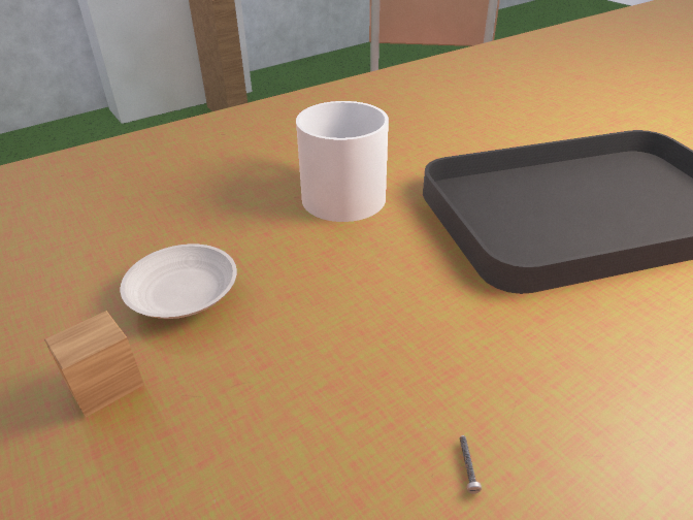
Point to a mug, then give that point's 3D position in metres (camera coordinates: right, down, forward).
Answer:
(342, 164), at (-0.003, -0.080, 0.462)

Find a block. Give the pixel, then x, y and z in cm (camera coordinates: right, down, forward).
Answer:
(95, 362), at (-14.5, 5.9, 32.1)

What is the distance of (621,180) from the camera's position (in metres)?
0.545

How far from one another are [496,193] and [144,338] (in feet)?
1.114

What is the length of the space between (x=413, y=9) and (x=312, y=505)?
5.964 feet

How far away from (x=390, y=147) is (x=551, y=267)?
265 millimetres

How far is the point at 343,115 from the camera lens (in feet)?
1.696

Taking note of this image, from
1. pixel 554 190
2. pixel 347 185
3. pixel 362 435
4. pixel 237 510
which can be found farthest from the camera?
pixel 554 190

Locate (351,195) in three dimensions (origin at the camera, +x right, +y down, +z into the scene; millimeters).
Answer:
(4, -56, 482)

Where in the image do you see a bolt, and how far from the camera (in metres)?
(469, 467), 0.300 metres

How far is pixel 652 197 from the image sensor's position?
1.701ft

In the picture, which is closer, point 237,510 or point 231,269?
point 237,510

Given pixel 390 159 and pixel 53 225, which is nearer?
pixel 53 225

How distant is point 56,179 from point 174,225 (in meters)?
0.166

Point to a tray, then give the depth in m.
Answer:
(592,208), 0.504 m

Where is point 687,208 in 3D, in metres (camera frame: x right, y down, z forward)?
(0.313, -0.047, 0.502)

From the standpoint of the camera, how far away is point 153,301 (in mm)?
411

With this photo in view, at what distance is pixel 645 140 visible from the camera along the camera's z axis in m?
0.584

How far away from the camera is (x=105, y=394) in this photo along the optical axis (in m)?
0.337

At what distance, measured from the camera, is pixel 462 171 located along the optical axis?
1.807ft

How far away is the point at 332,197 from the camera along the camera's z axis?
1.588ft
